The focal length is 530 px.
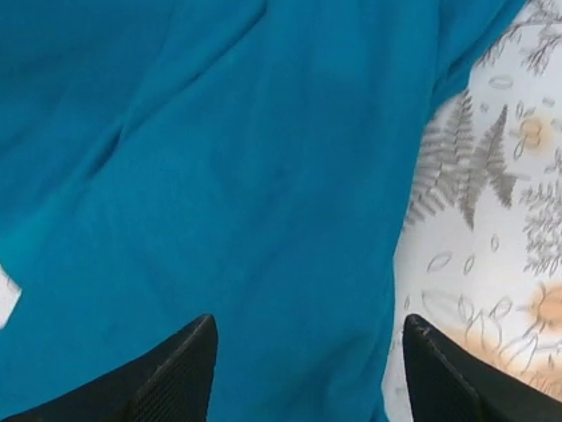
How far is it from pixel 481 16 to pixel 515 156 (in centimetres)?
6.6

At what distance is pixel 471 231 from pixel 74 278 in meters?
0.187

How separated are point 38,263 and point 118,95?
10.2cm

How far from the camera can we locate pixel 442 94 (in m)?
0.248

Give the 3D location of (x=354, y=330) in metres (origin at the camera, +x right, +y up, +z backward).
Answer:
(0.030, -0.049, -0.210)

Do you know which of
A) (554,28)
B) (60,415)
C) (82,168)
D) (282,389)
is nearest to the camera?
(60,415)

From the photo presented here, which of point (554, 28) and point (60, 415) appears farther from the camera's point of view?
point (554, 28)

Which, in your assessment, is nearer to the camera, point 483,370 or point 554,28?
point 483,370

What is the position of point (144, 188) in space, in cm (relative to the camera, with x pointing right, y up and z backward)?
(-6.3, 1.0, -25.0)

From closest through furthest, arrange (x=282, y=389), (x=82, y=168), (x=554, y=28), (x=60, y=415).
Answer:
(x=60, y=415), (x=282, y=389), (x=554, y=28), (x=82, y=168)

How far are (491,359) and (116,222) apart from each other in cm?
18.2

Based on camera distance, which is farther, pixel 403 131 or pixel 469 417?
pixel 403 131

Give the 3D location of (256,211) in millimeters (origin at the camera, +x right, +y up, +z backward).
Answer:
(-11, -1, -240)

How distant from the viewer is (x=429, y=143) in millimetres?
253

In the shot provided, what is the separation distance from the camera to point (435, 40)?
230 mm

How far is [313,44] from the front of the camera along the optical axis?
0.254m

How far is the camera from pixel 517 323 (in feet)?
0.732

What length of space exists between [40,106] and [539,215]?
0.273m

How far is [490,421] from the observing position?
73mm

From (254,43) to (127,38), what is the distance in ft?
0.269

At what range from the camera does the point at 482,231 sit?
0.237 metres

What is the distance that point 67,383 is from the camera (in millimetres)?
245

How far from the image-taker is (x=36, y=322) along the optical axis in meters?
0.253
